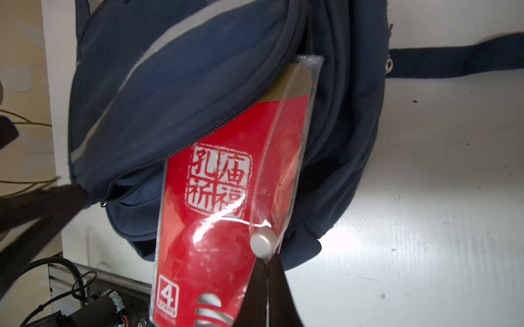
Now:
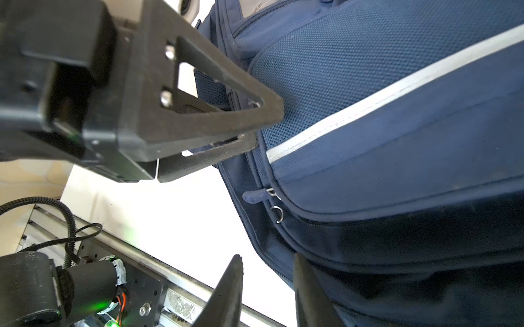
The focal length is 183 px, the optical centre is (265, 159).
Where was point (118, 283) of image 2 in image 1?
[117, 310]
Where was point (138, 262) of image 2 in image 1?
[130, 288]
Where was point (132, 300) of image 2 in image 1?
[133, 319]
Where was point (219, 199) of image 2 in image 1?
hidden
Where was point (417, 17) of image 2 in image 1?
[181, 53]
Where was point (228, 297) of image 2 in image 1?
on the gripper
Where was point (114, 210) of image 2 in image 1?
[100, 252]
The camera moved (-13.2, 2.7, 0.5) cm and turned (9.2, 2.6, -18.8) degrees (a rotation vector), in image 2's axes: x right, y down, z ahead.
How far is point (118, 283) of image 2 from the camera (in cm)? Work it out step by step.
Same point in image 1: (117, 310)
Lens distortion: small, but non-square pixels can throw off triangulation
Estimated depth ≈ 26.9 cm
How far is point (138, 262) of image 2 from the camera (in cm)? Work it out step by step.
Same point in image 1: (130, 288)
Lens distortion: small, but non-square pixels can throw off triangulation
Estimated depth ≈ 28.8 cm
